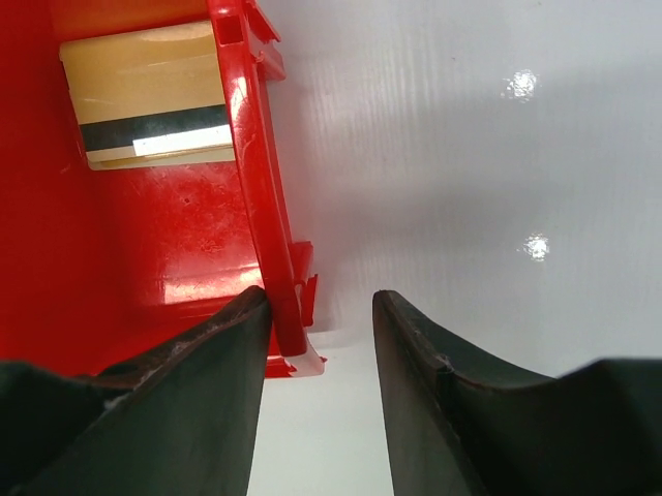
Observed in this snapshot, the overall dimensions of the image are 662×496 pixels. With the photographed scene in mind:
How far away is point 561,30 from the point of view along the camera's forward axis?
0.182 m

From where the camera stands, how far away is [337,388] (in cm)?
23.4

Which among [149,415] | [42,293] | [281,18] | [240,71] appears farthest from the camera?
[281,18]

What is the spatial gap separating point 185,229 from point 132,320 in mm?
56

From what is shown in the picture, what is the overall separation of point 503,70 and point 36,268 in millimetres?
220

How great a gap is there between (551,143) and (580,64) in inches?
1.43

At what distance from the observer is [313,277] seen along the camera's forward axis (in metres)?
0.207

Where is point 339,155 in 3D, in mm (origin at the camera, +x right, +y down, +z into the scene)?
(6, -44, 200)

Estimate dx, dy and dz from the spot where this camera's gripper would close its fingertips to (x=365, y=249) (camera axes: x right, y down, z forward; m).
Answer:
(0.022, -0.016, 0.062)

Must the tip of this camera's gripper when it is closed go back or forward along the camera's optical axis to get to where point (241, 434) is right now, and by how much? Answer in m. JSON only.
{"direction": "back", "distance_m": 0.050}

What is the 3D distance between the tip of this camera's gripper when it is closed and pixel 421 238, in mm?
81

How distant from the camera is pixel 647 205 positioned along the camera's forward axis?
200 mm

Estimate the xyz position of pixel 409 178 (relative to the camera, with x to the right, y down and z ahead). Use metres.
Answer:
(0.040, -0.033, 0.201)

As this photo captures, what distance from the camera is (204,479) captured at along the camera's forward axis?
76 mm

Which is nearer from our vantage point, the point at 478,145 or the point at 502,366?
the point at 502,366

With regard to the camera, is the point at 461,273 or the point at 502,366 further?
the point at 461,273

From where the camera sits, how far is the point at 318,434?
0.797 ft

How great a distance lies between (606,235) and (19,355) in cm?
26.9

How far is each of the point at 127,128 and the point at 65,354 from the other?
0.102 m

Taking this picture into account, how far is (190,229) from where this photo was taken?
0.207m

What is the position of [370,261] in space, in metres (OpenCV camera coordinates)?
(0.022, 0.009, 0.214)

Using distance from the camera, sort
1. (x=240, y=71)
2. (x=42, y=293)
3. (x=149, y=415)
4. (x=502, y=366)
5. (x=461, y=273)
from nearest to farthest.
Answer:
(x=149, y=415)
(x=502, y=366)
(x=240, y=71)
(x=42, y=293)
(x=461, y=273)

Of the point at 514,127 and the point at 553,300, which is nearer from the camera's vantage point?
the point at 514,127

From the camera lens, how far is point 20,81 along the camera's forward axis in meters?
0.162

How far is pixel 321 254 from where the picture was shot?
0.214 meters

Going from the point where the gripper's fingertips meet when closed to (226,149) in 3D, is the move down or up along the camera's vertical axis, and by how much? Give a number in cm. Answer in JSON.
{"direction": "up", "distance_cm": 6.2}

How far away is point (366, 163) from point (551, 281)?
4.55 inches
